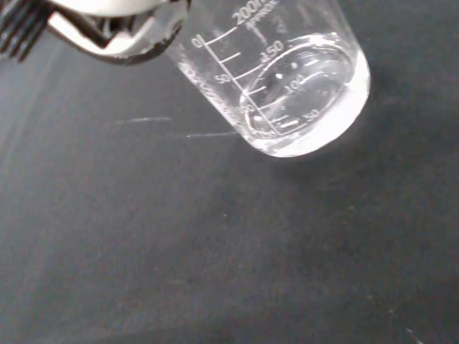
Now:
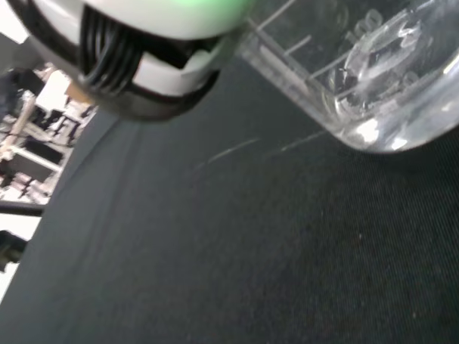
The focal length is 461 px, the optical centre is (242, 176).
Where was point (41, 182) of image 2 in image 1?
out of view
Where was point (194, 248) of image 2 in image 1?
[109, 191]
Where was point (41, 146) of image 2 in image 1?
out of view
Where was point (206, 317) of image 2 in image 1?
[114, 243]
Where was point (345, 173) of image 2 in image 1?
[225, 173]
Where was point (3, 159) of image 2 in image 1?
out of view
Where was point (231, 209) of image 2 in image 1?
[143, 169]
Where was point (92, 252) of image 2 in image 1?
[4, 164]
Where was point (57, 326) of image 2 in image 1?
out of view
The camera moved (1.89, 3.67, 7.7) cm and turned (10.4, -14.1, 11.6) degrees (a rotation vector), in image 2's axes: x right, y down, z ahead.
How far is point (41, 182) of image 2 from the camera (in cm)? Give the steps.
Match in image 1: out of view, so can't triangulate
Estimated depth ≈ 541.9 cm
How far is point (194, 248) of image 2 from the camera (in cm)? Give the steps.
Match in image 1: (109, 191)
Lens distortion: small
Corrected for the turn = (109, 191) rotated by (-10.4, 14.1, -11.6) degrees = (238, 289)
Parallax in x = 238 − 194 = 44 px
Pixels from centre = 238 − 242 = -4 px
Depth = (focal length × move right − pixels from centre × move ahead) / parallax = (461 × 1.89 − (-4) × 7.7) / 44 = (871.29 − (-30.8)) / 44 = 902.09 / 44 = 20.5 cm
